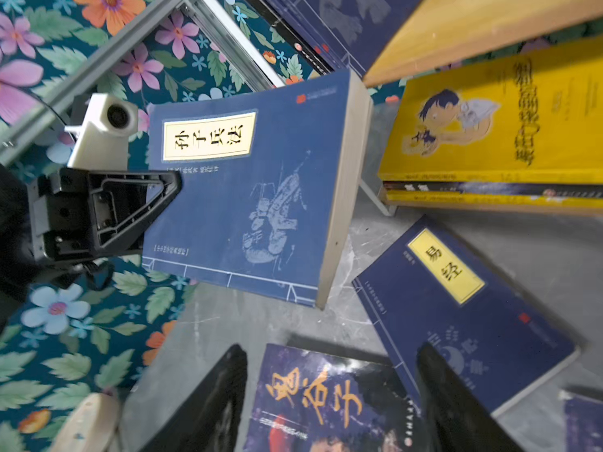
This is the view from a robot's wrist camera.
If I push the yellow book at (517, 119) from its left side, will it move toward the centre or away from the centre of the photo?
Answer:
away from the centre
If you scatter-plot the objects' pixel coordinates on matplotlib's default y-up axes without inverting them, which of the dark-covered book at (332, 403) or the navy book at (346, 6) is plotted higher?
Answer:
the dark-covered book
Which side of the yellow book at (517, 119) needs a block so the dark-covered book at (332, 403) can't slide sideways into it, left or right, from the camera's view?
Answer:
left
